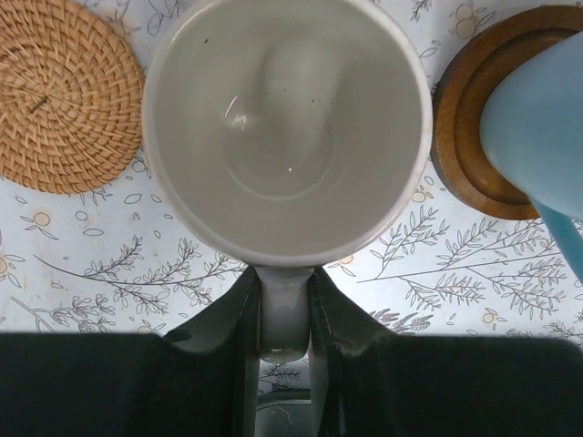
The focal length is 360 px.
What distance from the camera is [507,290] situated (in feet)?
0.745

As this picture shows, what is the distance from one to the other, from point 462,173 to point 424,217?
0.033 m

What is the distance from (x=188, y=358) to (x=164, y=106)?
0.081m

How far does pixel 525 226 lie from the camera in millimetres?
215

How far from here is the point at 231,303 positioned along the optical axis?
9.6 cm

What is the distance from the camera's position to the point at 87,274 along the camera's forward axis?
209 millimetres

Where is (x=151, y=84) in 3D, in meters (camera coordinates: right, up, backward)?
(-0.039, 0.038, -0.096)

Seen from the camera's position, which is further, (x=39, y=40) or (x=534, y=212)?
(x=534, y=212)

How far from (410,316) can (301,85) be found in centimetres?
16.4

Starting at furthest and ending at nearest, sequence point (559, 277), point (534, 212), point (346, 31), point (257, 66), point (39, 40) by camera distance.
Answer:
point (559, 277) → point (534, 212) → point (39, 40) → point (257, 66) → point (346, 31)

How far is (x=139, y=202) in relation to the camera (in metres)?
0.199

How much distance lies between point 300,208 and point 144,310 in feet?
0.458

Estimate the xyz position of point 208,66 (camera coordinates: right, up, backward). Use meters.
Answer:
(-0.028, 0.051, -0.113)

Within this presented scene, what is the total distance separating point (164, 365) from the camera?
3.5 centimetres

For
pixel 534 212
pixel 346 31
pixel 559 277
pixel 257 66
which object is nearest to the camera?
pixel 346 31

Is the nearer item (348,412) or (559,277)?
(348,412)

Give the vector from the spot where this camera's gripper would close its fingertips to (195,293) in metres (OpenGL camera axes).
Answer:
(-0.056, -0.025, -0.067)

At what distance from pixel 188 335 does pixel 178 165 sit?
54 millimetres

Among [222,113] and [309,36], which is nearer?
[309,36]

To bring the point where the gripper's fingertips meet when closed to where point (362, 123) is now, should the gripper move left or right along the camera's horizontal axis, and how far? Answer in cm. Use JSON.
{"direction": "right", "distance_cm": 2.8}

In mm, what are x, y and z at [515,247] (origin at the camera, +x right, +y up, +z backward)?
(138, -15, -218)

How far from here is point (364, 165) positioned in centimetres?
12.5

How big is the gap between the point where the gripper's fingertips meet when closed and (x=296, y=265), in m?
0.044

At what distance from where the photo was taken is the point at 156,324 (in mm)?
221

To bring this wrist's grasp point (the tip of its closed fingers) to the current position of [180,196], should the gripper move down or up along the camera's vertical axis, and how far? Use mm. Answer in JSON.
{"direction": "up", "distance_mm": 26}

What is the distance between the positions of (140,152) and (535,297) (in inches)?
10.22

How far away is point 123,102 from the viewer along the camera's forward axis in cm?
17.9
